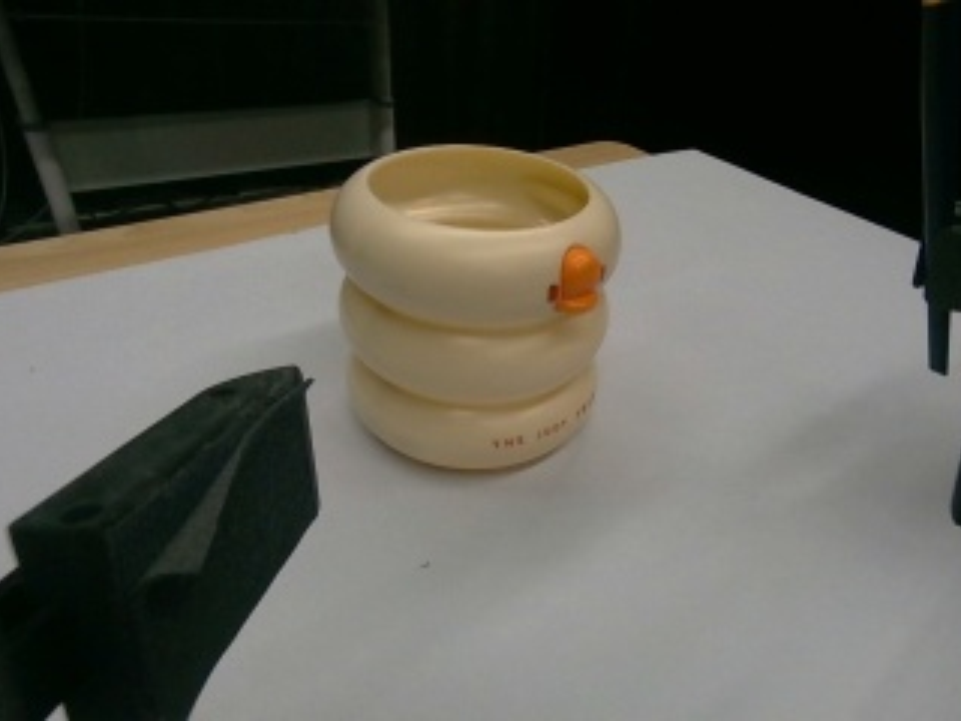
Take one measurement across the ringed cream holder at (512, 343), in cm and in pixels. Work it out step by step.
Actual size ~ 12.7 cm
Edge pixels: (475, 145), (475, 467)
Apparent size = 467 - 145 = 322 px
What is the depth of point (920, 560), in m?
0.244
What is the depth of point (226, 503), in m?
0.067
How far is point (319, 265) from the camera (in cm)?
37.1
